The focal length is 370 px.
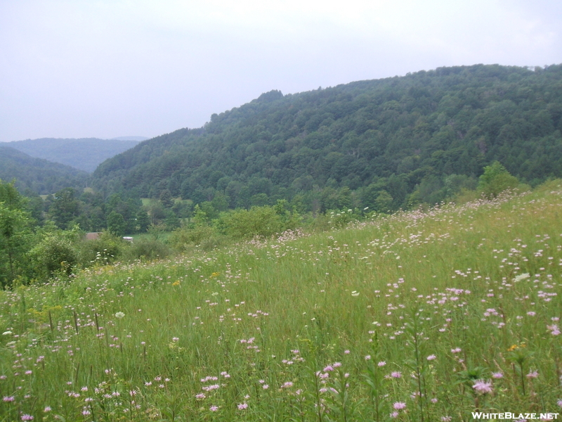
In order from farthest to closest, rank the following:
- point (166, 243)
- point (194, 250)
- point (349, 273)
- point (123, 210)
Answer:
1. point (123, 210)
2. point (166, 243)
3. point (194, 250)
4. point (349, 273)

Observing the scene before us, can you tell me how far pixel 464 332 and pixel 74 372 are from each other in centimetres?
252

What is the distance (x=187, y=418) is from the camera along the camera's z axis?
186 centimetres

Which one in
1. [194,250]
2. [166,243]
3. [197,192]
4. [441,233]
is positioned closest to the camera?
[441,233]

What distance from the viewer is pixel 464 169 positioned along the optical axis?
171 feet

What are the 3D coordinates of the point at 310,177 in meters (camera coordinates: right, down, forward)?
(5.83, -6.52, 72.19)

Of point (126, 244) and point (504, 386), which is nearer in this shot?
point (504, 386)

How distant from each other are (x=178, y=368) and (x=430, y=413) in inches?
67.0

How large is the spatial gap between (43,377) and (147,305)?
1.92 metres

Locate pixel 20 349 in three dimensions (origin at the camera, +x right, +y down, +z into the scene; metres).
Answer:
(-2.03, 1.08, 2.88)

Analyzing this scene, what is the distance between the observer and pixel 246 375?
2.23 meters

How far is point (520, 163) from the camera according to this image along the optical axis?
45188 millimetres

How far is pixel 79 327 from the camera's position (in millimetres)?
3564

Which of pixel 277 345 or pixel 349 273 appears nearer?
pixel 277 345

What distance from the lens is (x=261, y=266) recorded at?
216 inches

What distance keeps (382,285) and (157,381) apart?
85.6 inches

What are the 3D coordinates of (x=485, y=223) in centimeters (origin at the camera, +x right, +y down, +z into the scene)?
(303, 18, 546)

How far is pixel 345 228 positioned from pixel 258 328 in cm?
569

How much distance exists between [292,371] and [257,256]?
14.2 ft

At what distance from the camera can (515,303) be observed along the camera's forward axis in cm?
273

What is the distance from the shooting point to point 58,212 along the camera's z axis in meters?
53.2

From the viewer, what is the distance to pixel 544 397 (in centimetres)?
151

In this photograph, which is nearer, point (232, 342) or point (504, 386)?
point (504, 386)
